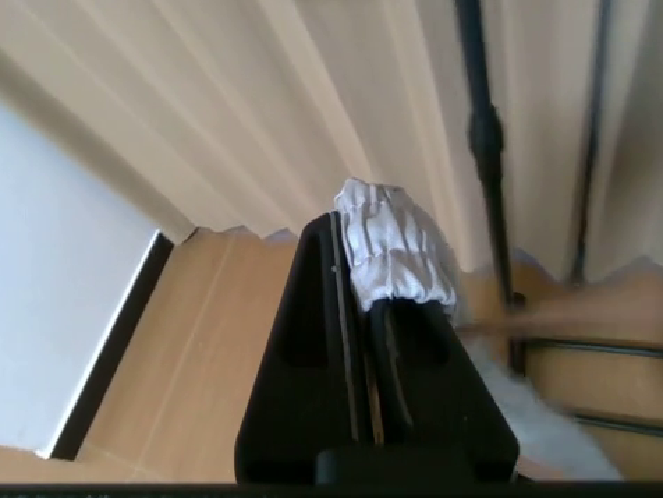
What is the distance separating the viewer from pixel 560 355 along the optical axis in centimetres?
106.8

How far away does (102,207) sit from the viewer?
148.2 centimetres

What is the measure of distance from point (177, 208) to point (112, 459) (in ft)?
2.906

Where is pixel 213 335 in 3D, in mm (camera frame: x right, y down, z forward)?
(-399, 290, 1520)

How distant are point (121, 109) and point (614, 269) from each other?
1.240 m

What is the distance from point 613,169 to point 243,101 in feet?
2.199

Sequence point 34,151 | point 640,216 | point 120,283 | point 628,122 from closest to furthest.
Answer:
point 628,122
point 640,216
point 34,151
point 120,283

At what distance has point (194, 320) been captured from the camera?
158.6 centimetres

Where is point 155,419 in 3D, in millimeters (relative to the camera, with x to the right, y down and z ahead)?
(-581, 559, 1467)

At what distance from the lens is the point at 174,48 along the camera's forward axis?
0.821 metres

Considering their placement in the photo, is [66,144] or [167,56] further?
[66,144]

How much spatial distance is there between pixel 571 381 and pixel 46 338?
1484 millimetres

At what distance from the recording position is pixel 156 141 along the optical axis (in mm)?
1194

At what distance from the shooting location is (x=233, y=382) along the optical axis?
140.9cm

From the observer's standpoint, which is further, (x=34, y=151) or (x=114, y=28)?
(x=34, y=151)

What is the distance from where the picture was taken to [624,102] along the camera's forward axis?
2.160 feet

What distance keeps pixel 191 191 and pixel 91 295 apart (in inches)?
19.77

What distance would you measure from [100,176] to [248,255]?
54.3 centimetres

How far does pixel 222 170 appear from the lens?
1.210 meters

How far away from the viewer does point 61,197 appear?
4.460ft

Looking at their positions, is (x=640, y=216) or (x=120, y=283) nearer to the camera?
(x=640, y=216)

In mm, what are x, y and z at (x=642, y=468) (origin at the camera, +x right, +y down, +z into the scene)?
(615, 433, 916)

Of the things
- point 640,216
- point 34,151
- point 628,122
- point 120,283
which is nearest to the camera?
point 628,122
